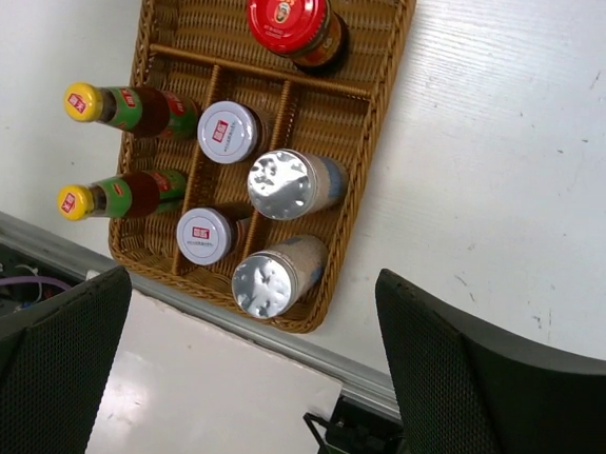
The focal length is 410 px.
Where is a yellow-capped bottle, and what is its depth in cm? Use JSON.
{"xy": [145, 112], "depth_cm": 40.7}
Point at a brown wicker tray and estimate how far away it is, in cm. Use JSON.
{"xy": [216, 46], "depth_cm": 49.8}
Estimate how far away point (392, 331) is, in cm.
12.9
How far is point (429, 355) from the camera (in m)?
0.100
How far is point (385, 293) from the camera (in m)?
0.138
